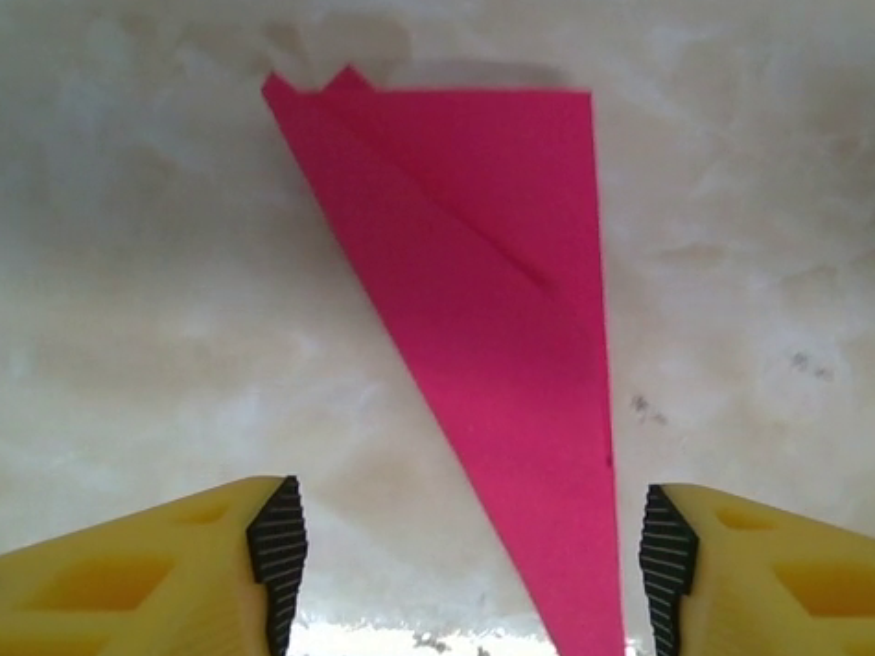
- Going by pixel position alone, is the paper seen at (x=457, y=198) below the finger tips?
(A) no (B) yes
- A
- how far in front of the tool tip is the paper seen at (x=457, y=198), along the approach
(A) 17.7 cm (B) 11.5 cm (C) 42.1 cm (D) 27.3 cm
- B
